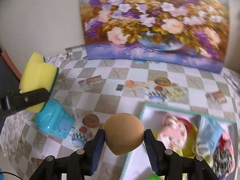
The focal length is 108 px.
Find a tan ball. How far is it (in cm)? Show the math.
Position in the image: (123, 134)
Opposite edges: (114, 114), (133, 150)
Size in the image = √((133 − 114)² + (150 − 114)²) = 41 px
Actual size ≈ 4.6 cm
Depth = focal length × actual size ÷ size in the image = 108 × 4.6 ÷ 41 = 12.1 cm
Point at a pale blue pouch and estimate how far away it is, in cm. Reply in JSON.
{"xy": [208, 134], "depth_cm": 16.9}
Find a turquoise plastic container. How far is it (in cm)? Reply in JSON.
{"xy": [53, 119], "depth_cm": 20.1}
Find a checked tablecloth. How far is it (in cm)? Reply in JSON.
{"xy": [103, 77], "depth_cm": 36.2}
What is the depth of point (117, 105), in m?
0.295
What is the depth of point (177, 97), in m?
0.279
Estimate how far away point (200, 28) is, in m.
0.228
